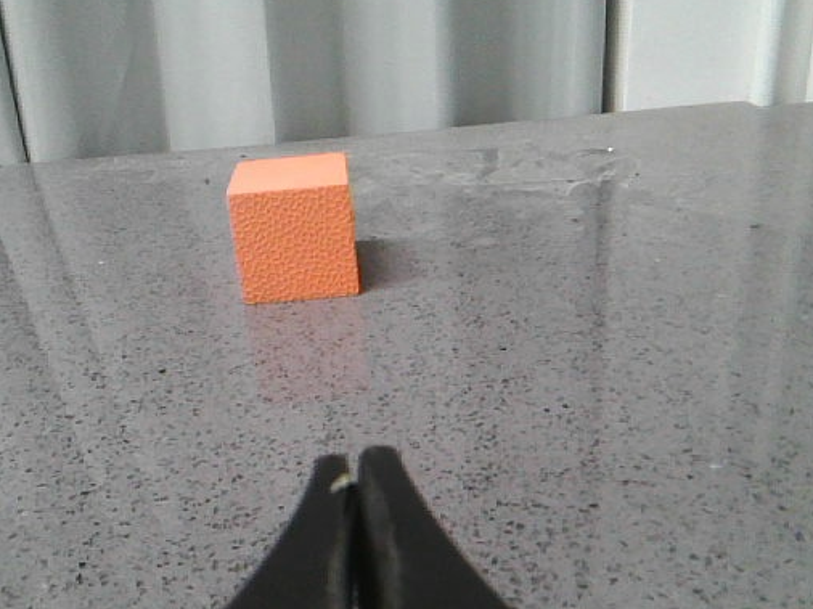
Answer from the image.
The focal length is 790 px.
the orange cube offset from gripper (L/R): 3.4 cm to the left.
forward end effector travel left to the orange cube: 27.5 cm.
